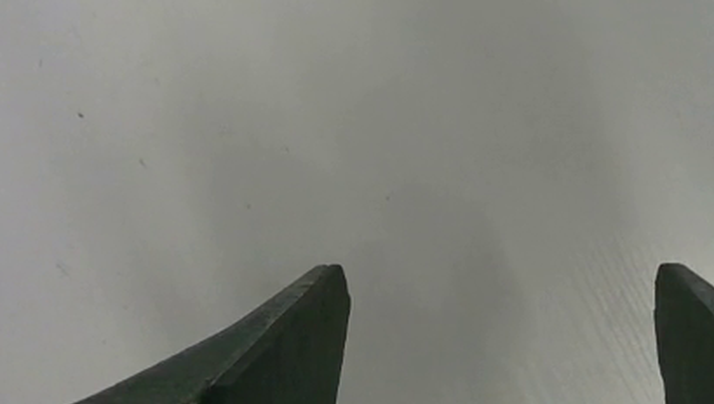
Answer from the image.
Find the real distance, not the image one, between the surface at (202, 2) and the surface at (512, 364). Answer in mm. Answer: 124
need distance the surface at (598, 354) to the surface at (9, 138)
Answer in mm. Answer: 158
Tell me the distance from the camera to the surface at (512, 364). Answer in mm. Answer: 191
